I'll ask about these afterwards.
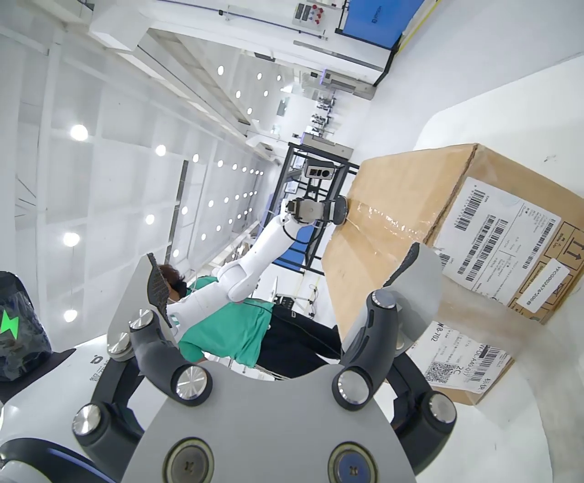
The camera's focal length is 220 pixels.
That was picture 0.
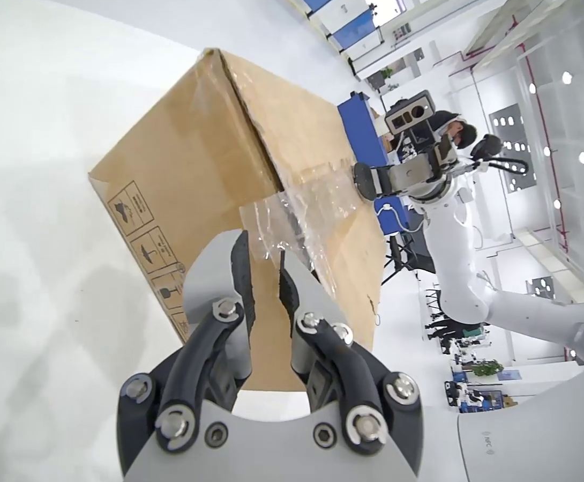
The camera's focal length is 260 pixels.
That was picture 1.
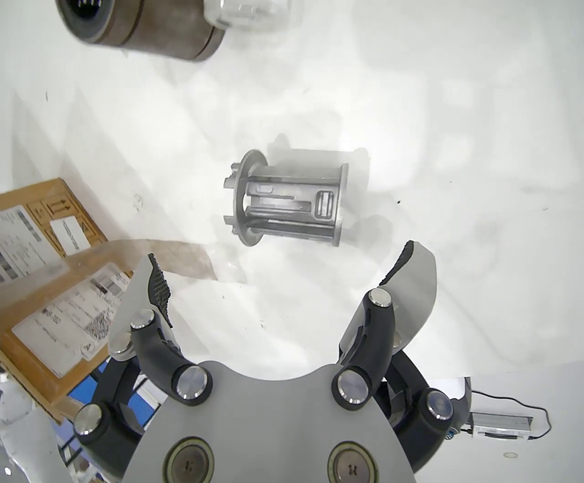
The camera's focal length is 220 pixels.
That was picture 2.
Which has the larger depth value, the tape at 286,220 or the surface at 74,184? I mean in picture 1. I'd go with the surface at 74,184.
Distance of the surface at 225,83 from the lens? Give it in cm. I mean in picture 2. Close to 14.0 centimeters.
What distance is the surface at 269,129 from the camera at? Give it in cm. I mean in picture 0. 576.4 centimeters, roughly.
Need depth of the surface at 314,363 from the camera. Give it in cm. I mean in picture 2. The camera is 23.3 centimeters from the surface at 314,363.
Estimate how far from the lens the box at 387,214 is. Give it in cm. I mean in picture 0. 26.1 centimeters.
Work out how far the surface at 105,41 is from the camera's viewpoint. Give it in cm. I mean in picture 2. Its depth is about 8.6 centimeters.
